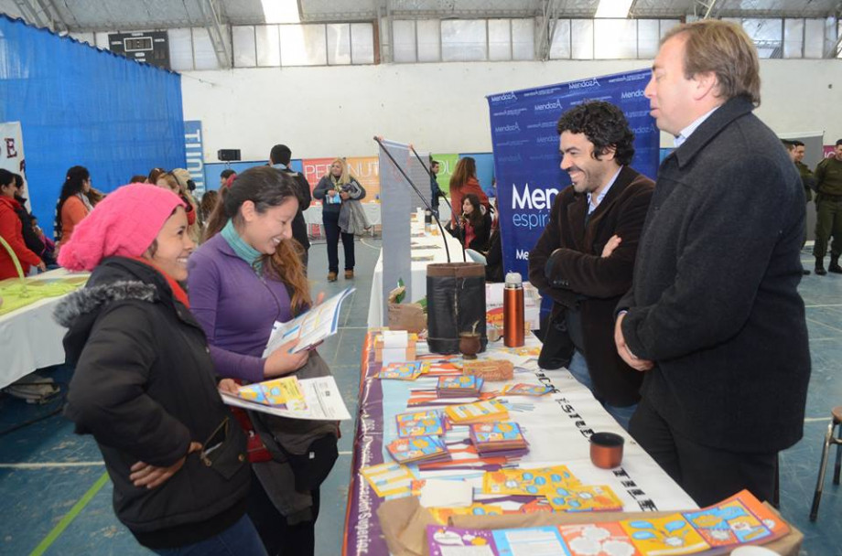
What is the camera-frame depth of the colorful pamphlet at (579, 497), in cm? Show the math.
Edge pixels: (545, 499), (619, 498)
Actual size parallel to the image plane ≈ 14.2 cm
Size in the image = sqrt((619 - 545)^2 + (499 - 498)^2) = 74 px
Focal length ≈ 590 px
Depth = focal length * actual size / size in the image = 590 * 14.2 / 74 = 113.2 cm
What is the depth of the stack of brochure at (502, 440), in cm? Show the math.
Edge pixels: (470, 440), (524, 436)
Actual size parallel to the image plane ≈ 12.6 cm
Size in the image = sqrt((524 - 470)^2 + (440 - 436)^2) = 54 px
Depth = focal length * actual size / size in the image = 590 * 12.6 / 54 = 137.7 cm
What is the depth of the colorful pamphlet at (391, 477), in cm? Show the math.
Edge pixels: (368, 483), (414, 475)
Actual size parallel to the image plane ≈ 10.2 cm
Size in the image = sqrt((414 - 368)^2 + (483 - 475)^2) = 47 px
Depth = focal length * actual size / size in the image = 590 * 10.2 / 47 = 128.0 cm
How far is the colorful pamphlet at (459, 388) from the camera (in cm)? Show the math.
Edge pixels: (435, 387), (483, 386)
Actual size parallel to the image plane ≈ 13.8 cm
Size in the image = sqrt((483 - 435)^2 + (387 - 386)^2) = 48 px
Depth = focal length * actual size / size in the image = 590 * 13.8 / 48 = 169.6 cm
